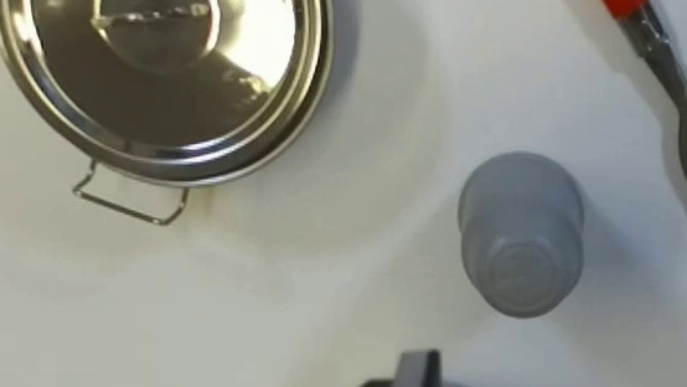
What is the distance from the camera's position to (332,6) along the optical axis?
0.317m

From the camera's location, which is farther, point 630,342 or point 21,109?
point 21,109

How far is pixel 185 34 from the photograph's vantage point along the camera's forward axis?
11.51 inches

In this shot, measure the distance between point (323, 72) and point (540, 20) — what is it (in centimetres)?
7.5

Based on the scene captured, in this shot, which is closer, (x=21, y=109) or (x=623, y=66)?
(x=623, y=66)

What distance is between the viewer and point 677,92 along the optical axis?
11.58 inches

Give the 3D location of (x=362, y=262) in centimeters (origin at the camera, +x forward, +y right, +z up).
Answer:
(33.4, 0.7, -2.5)

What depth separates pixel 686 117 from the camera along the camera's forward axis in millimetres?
296

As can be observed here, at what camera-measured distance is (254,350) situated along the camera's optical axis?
35.0 centimetres

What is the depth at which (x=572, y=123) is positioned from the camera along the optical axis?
0.309 metres

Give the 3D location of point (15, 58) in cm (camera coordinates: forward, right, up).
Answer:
(29.8, -9.5, 3.9)

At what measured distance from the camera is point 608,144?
0.308 m

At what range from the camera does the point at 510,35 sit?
0.307m

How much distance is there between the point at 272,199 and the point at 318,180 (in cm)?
1.8

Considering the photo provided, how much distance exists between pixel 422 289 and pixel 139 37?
4.92 inches

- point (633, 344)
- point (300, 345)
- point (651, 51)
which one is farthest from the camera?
point (300, 345)

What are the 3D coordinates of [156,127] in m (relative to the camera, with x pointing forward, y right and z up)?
(0.300, -0.056, 0.020)

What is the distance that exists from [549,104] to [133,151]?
0.444ft

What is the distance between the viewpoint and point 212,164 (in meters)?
0.302

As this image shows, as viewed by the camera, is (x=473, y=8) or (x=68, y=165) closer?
(x=473, y=8)

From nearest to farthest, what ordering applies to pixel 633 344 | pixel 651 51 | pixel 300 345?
pixel 651 51, pixel 633 344, pixel 300 345

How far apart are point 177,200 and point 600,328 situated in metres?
0.159

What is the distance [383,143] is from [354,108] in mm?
15
